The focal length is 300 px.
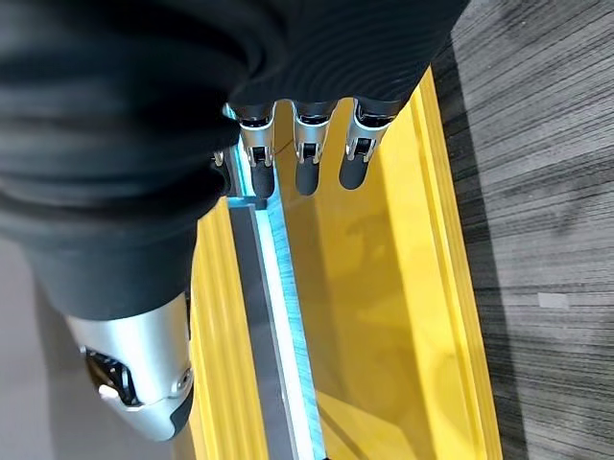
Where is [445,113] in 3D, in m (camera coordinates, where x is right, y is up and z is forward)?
(0.246, 0.211, 0.489)

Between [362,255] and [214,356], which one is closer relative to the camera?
[214,356]

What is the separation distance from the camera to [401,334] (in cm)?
42.1

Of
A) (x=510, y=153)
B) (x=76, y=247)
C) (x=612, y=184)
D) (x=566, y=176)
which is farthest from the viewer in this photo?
(x=510, y=153)

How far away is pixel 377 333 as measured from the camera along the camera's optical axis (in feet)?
1.509

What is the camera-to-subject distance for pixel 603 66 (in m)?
0.329

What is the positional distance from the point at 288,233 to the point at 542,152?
43.9 centimetres

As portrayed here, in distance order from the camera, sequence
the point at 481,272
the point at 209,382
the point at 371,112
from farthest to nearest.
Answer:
the point at 481,272, the point at 209,382, the point at 371,112

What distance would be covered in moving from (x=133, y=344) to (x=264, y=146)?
0.355 ft

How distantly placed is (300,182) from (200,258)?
0.286ft

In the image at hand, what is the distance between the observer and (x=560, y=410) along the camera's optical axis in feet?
1.336

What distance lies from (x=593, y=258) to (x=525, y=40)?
0.944ft

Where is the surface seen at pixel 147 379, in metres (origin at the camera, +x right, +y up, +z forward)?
(-0.036, -0.034, 0.076)

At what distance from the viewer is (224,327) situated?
21.3cm

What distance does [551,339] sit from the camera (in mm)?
407

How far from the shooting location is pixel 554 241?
39.1 centimetres

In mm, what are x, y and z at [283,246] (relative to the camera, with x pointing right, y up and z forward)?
(-25, -6, 852)

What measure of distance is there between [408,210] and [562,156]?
0.643 ft

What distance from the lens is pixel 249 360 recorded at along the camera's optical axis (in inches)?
8.70

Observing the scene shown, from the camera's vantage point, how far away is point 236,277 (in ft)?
0.722

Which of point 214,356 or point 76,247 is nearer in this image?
point 76,247

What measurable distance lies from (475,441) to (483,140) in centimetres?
39.9

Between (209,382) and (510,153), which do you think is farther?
(510,153)
